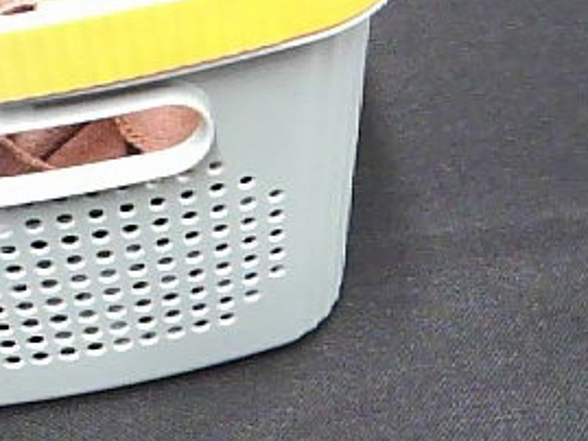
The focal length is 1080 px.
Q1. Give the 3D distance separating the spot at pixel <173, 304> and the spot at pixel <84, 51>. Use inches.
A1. Going straight from the spot at pixel <173, 304> to the spot at pixel <84, 51> covers 5.0in.

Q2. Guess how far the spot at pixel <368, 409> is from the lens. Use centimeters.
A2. In camera coordinates, the spot at pixel <368, 409> has a depth of 42.4cm.

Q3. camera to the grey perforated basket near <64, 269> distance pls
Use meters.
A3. The grey perforated basket near <64, 269> is at a depth of 0.365m.

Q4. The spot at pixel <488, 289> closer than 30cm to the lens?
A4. No.

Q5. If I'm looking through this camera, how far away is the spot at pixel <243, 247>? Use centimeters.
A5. The distance from the camera to the spot at pixel <243, 247> is 38.3cm.

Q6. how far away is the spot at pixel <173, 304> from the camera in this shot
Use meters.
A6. From where the picture was taken, the spot at pixel <173, 304> is about 0.394m away.

